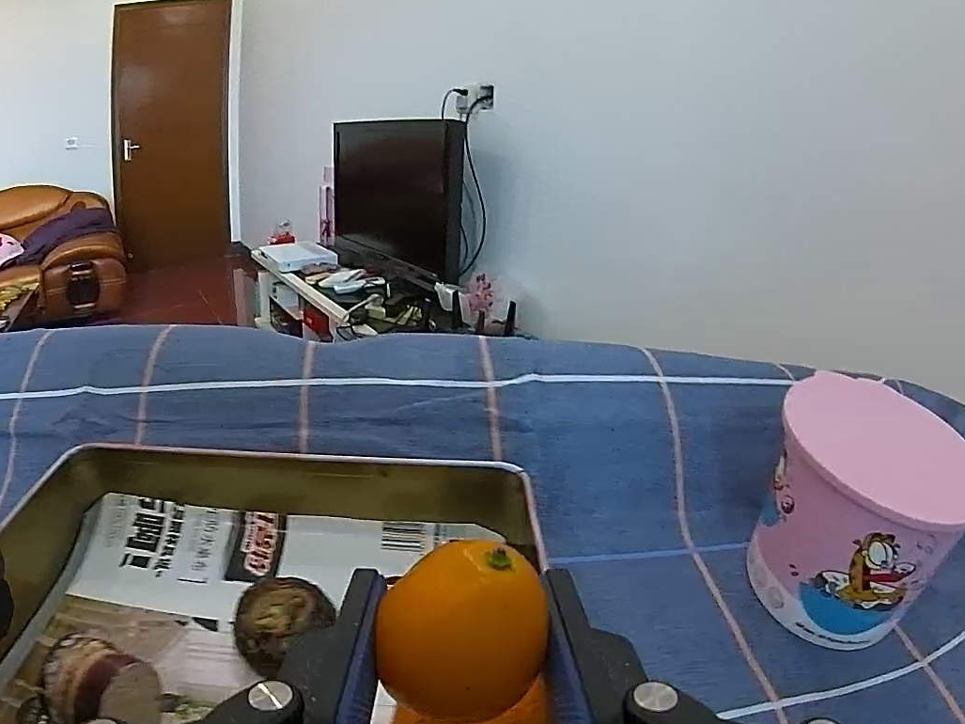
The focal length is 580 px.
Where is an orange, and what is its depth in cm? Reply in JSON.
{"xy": [461, 626], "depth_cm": 9.3}
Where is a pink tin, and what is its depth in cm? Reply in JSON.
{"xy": [874, 495], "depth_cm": 16.0}
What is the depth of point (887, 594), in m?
0.17
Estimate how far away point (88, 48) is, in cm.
271.6
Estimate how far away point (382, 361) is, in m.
0.28
